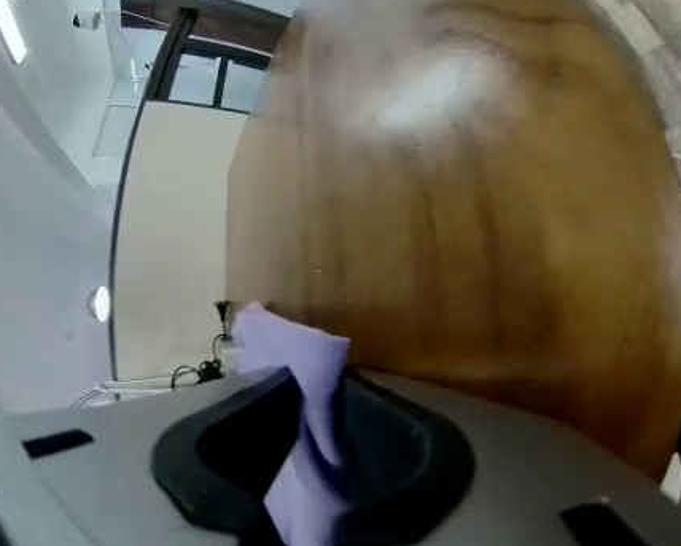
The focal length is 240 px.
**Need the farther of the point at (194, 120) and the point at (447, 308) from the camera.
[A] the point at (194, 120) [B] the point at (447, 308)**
A

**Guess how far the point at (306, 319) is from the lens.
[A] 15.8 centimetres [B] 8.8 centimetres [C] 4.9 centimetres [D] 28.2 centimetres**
A

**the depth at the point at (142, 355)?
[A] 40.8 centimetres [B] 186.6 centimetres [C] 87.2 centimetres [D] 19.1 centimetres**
A

